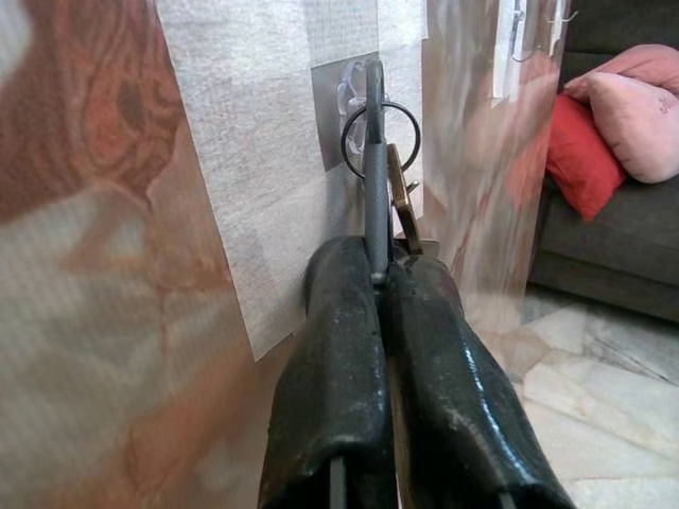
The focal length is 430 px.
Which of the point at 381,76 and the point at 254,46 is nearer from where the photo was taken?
the point at 254,46

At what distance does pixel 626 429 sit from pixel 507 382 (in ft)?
3.897

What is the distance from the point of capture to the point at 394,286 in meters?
0.094

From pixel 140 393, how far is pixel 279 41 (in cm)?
7.0

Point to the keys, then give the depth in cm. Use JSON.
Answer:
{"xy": [398, 197], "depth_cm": 11.6}

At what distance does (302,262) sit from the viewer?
0.105 m

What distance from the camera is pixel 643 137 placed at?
1.051m

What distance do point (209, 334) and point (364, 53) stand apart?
8.0 cm

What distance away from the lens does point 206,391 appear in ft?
0.284

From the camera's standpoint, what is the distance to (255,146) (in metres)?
0.087

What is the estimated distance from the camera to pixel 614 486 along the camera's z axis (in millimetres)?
898

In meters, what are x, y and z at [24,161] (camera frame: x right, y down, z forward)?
(-0.039, -0.012, 0.054)

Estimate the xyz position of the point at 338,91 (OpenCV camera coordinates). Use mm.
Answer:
(-1, -41, 107)

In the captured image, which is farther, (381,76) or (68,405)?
(381,76)

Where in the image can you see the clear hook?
[351, 88]

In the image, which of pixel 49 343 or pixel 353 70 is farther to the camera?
pixel 353 70

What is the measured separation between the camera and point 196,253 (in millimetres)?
79

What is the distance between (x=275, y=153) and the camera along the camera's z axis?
0.301 feet
